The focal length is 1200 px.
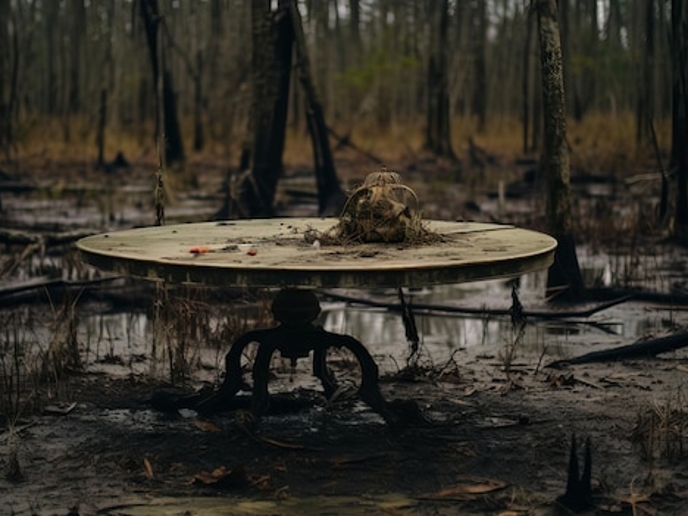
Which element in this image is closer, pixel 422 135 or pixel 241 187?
pixel 241 187

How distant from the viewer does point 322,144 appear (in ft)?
45.7

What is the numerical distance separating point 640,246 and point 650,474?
826 cm

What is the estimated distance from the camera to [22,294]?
954 centimetres

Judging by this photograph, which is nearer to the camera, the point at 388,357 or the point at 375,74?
the point at 388,357

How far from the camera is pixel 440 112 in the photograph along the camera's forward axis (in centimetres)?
2349

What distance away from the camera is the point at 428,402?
664 centimetres

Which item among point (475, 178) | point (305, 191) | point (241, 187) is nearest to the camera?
point (241, 187)

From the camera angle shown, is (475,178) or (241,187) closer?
(241,187)

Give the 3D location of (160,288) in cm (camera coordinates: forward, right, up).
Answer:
(726, -111, -19)

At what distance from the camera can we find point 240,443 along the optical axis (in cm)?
569

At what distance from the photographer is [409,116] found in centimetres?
3518

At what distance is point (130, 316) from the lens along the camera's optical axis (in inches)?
373

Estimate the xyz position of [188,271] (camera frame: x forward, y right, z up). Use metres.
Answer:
(5.20, -0.67, -0.06)

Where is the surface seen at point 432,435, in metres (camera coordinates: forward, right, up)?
(5.82, 0.43, -0.86)

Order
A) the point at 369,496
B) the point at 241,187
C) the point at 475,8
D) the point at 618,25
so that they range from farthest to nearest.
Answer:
the point at 475,8 → the point at 618,25 → the point at 241,187 → the point at 369,496

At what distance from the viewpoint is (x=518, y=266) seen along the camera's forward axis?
536 centimetres

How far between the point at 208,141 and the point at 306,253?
80.0 ft

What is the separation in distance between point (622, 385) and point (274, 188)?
7.13m

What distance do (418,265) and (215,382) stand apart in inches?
88.3

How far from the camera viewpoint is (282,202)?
17.0m

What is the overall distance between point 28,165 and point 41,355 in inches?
685

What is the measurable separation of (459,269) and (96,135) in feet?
85.8
